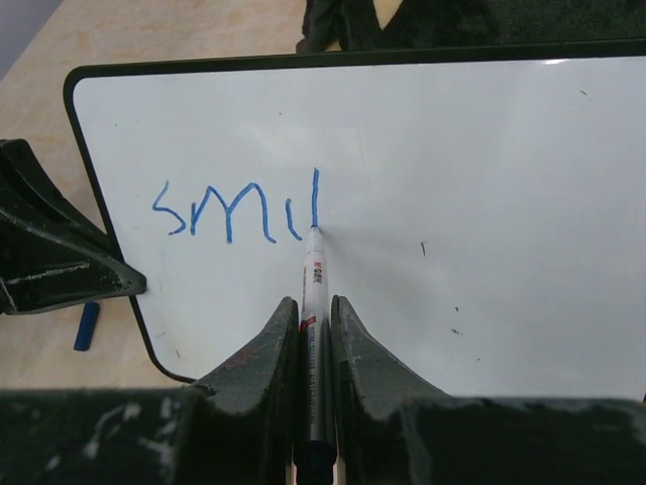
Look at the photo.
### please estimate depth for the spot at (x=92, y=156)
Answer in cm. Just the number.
24

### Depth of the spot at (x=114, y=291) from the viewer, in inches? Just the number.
11

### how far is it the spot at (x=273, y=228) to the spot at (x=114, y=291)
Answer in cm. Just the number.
12

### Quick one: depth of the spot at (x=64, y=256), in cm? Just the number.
26

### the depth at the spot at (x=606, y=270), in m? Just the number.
0.18

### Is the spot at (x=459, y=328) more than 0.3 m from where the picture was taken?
No.

